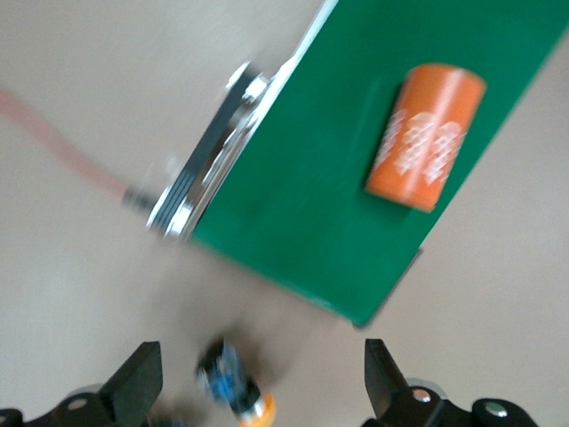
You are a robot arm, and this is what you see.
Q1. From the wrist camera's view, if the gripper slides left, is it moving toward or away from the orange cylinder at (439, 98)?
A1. Away from.

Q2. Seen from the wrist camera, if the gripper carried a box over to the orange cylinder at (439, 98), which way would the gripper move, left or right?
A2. Right.

